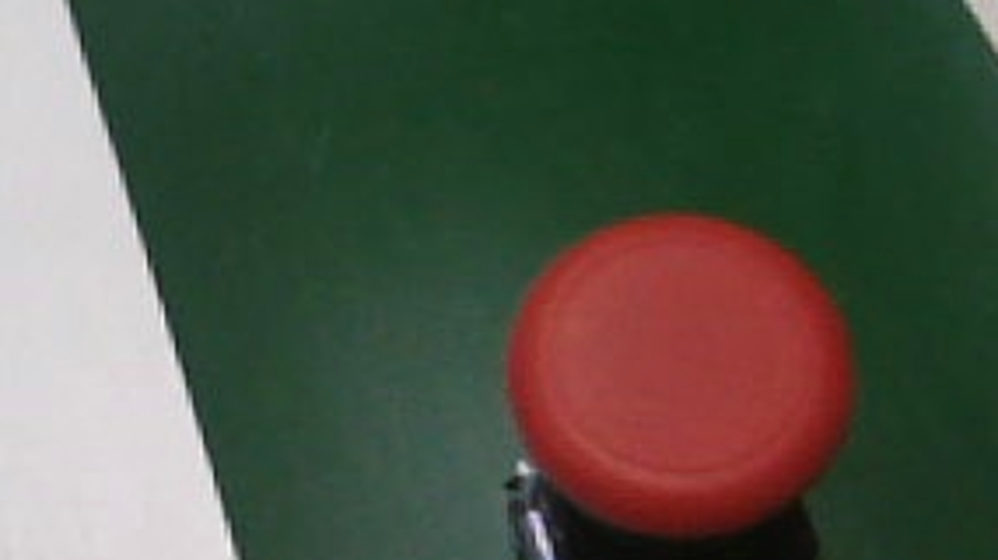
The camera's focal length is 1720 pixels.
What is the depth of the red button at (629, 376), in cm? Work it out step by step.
Physical size ≈ 3.7 cm
Opposite edges: (509, 376), (852, 376)
Apparent size = 852 - 509 = 343 px
Depth = focal length · physical size / apparent size = 1720 · 3.7 / 343 = 18.6 cm
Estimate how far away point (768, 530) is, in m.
0.22
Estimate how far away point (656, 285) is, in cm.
18.9
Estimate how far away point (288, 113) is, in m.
0.28
